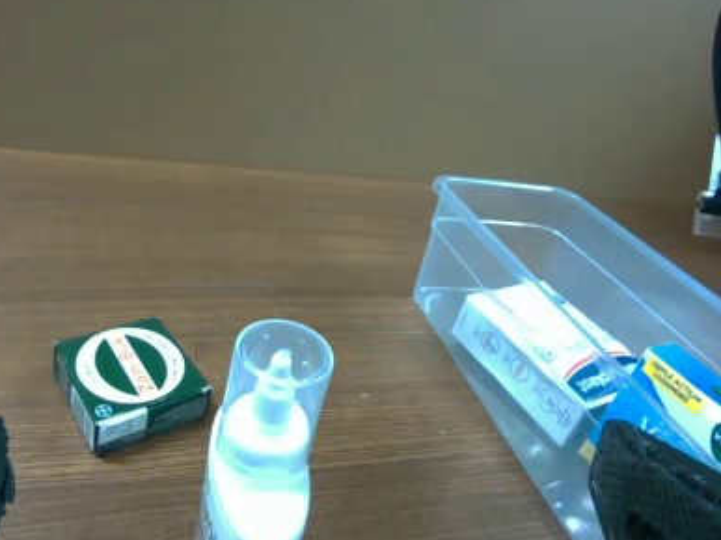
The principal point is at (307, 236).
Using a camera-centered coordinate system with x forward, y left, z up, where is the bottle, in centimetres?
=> (17.9, 1.4, -7.7)
